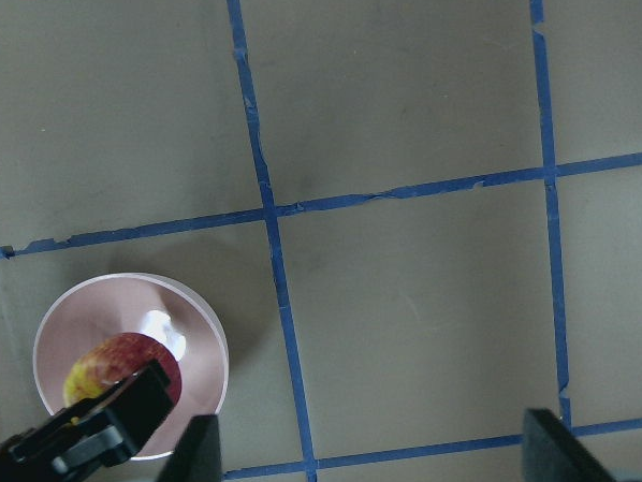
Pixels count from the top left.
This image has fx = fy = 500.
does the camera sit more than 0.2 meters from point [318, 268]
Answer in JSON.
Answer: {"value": true}
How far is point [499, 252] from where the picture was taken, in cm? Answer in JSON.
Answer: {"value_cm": 42.3}
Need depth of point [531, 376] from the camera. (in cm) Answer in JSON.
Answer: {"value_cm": 44.1}
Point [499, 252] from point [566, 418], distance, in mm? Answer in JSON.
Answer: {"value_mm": 169}
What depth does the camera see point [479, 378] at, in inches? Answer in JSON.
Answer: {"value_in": 17.4}
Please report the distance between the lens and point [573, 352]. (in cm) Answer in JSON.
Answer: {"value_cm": 43.6}
